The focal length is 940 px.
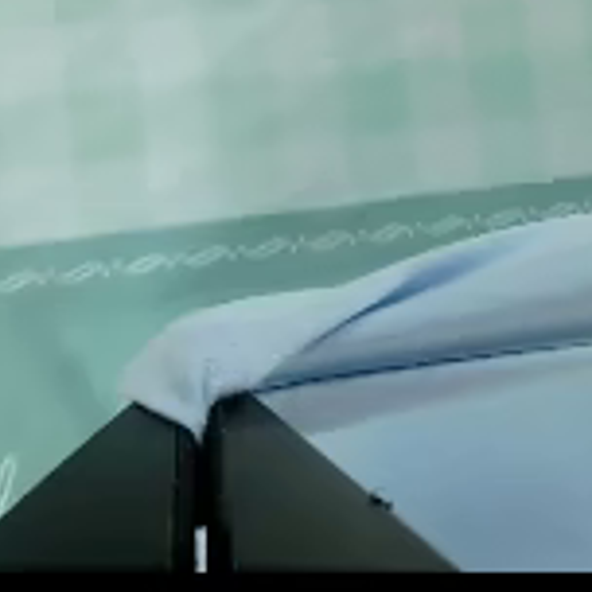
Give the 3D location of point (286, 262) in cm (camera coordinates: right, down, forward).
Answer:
(-0.5, -1.8, 51.0)

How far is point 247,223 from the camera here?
0.507 m

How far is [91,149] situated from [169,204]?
0.166 feet

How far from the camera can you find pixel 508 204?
1.782 feet

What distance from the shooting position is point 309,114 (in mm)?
520

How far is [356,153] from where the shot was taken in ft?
1.722

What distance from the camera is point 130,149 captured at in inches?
19.48

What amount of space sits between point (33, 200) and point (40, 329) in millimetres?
68

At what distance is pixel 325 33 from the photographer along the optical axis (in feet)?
1.725

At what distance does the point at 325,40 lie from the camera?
526 mm

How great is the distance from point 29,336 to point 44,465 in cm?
6.6

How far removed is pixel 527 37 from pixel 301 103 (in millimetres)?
142

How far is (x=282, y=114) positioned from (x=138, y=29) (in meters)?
0.092

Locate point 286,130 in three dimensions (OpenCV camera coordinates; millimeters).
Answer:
(-5, -92, 516)

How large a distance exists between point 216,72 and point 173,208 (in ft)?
0.264

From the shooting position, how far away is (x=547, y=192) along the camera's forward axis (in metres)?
0.549

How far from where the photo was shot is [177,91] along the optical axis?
1.652 ft

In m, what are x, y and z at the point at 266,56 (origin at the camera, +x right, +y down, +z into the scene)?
(-0.016, -0.133, 0.517)
